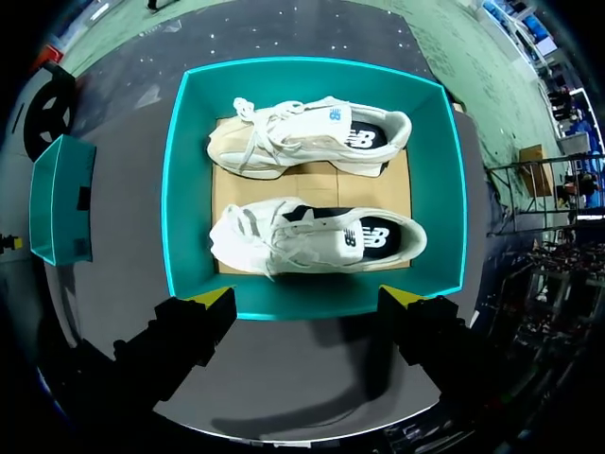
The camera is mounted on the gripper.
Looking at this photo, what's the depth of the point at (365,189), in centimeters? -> 33.0 centimeters
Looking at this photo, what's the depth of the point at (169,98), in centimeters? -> 30.1 centimeters
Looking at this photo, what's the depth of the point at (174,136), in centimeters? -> 17.9 centimeters
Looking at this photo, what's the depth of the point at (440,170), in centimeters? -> 24.7 centimeters
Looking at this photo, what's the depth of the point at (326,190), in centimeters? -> 32.5 centimeters
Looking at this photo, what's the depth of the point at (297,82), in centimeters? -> 23.2 centimeters
